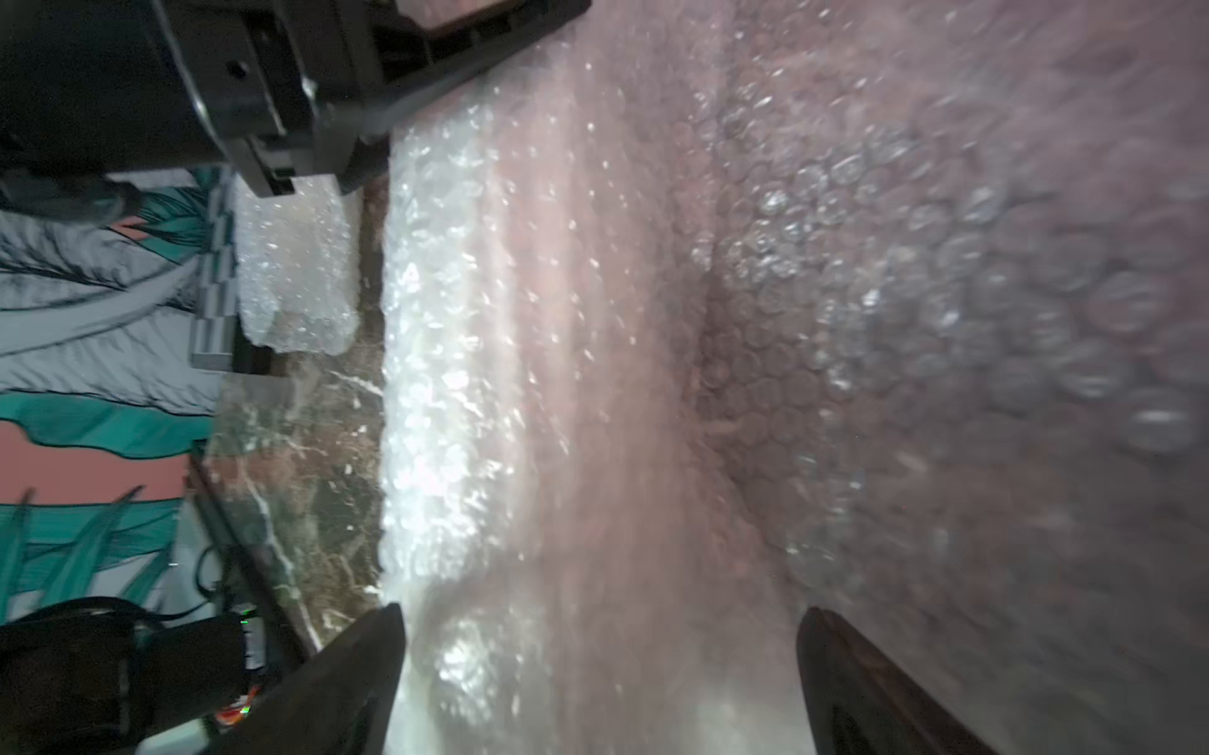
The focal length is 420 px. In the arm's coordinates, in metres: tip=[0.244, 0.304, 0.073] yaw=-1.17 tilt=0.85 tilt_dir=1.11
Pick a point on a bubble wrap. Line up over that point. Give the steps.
Bubble wrap: pixel (296, 234)
Spot straight below the gripper: (706, 570)
Offset right in the picture ≈ -0.239 m
Offset up in the picture ≈ 0.160 m
Picture right, in the arm's axes = (cos(yaw), sin(yaw)) = (cos(-1.17), sin(-1.17)) = (0.390, -0.921)
Picture up, in the arm's axes = (-sin(yaw), cos(yaw)) = (0.921, 0.390)
Move = offset right × picture right + offset up × picture up = -0.239 × (0.390, -0.921) + 0.160 × (0.921, 0.390) = (0.054, 0.283) m
Goal = tip + move = (0.244, 0.304) + (0.054, 0.283) = (0.298, 0.587) m
Length of the move = √(0.054² + 0.283²) = 0.288 m
Lined up to begin with (within 0.02 m)? 0.288 ≥ 0.02, so no
